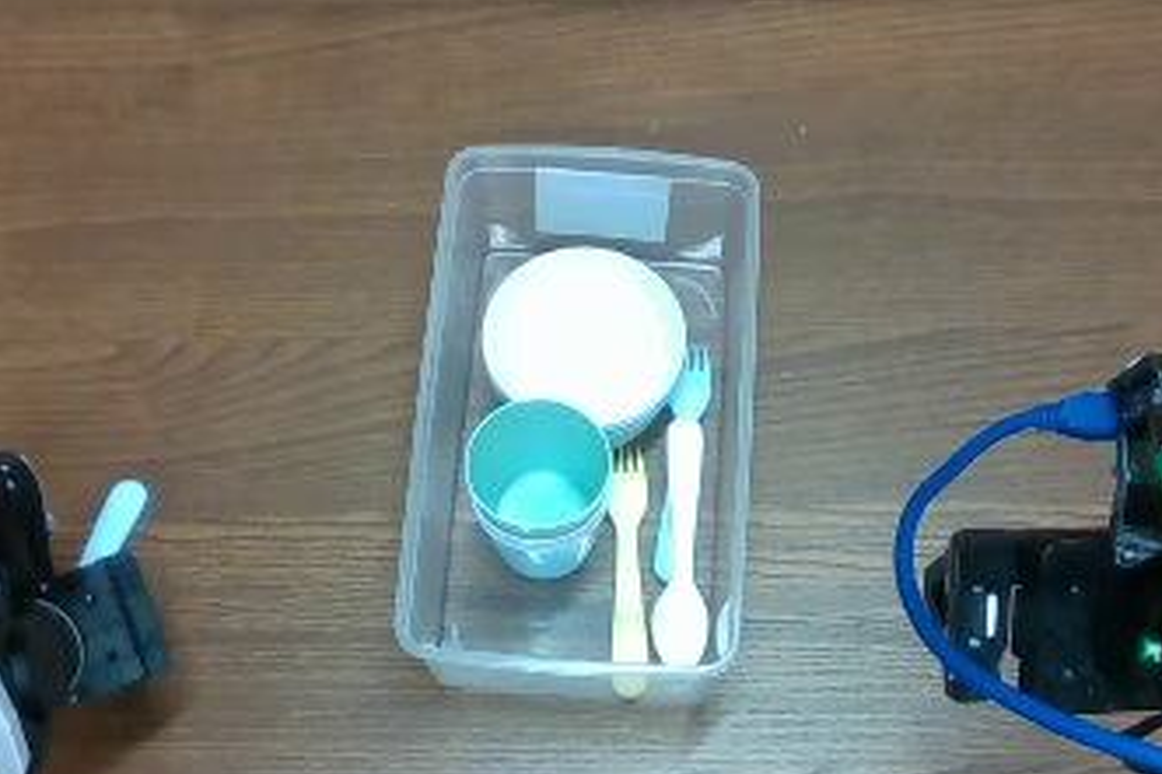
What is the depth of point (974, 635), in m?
0.601
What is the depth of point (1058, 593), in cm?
58.4
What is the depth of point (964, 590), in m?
0.598
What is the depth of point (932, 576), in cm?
65.6
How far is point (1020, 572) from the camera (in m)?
0.593
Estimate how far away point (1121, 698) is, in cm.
59.7
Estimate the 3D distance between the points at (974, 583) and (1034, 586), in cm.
2.4
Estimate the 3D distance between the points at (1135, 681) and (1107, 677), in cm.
2.2
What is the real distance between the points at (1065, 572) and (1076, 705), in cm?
5.1
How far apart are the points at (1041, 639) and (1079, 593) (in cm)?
2.2
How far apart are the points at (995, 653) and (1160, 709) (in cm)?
6.6
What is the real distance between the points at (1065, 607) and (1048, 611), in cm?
0.7
